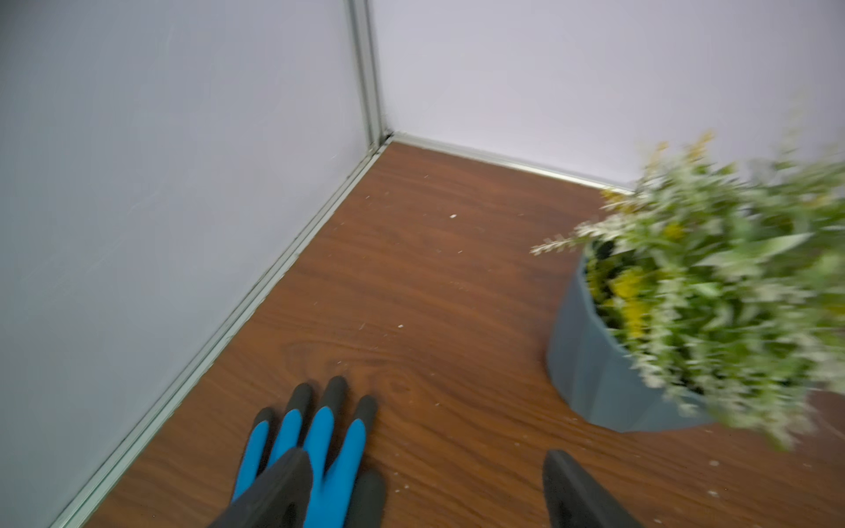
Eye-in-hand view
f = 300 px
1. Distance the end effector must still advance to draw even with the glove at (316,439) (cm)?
9.7 centimeters
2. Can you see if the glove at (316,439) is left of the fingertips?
yes
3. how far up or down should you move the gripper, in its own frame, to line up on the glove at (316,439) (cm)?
12.2 centimeters down
